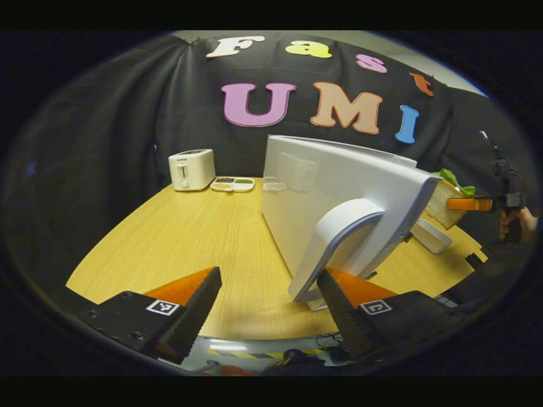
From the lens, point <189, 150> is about 28.1 inches away.
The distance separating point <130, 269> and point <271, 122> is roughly 28.2 inches.
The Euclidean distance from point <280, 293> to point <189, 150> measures 29.1 inches.
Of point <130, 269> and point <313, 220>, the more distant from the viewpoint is point <130, 269>.
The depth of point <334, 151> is 6.0 inches.
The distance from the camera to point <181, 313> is 2.7 inches.
